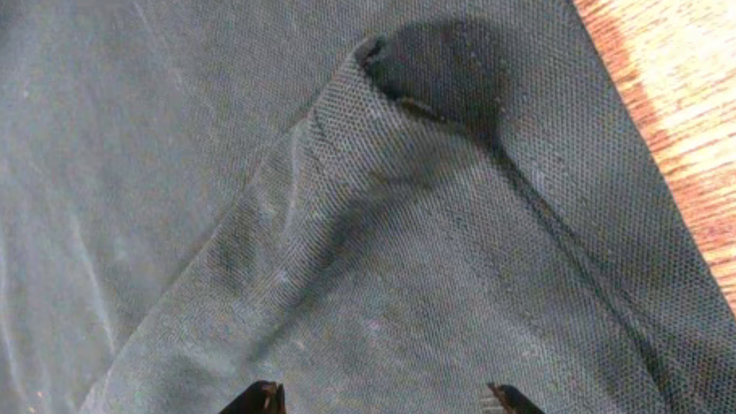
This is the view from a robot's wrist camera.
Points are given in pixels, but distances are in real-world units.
Point <2, 299> lies at a distance from point <503, 7> of about 252 mm.
In camera coordinates, point <678, 92> has a depth of 93 mm.
In terms of distance to the camera, between point <503, 7> and point <2, 299> the larger belongs to point <2, 299>.
Point <212, 405> sits 178 mm from the camera.
Relative to the camera, point <706, 139> sits at a depth of 93 mm.
The camera is separated from point <321, 47> by 127 mm.
